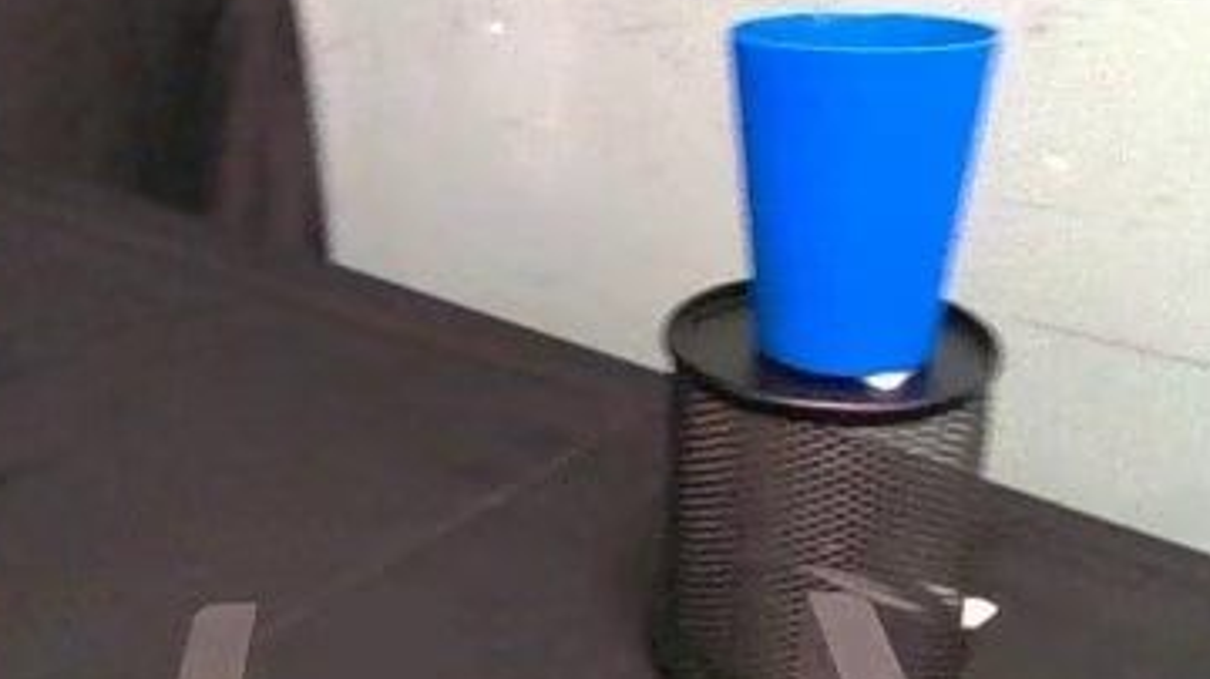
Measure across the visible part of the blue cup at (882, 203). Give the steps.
Real span ≈ 5.1 cm
Endpoints: (744, 203), (966, 203)
Span in pixels = 966 - 744 = 222 px
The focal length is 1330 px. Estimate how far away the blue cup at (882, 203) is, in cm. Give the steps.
Distance = focal length * real span / span in pixels = 1330 * 5.1 / 222 = 30.6 cm
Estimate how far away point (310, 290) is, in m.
0.67
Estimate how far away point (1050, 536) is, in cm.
42.7
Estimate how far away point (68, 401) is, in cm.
55.2
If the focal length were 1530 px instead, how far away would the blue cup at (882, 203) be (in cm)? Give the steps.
Distance = focal length * real span / span in pixels = 1530 * 5.1 / 222 = 35.1 cm
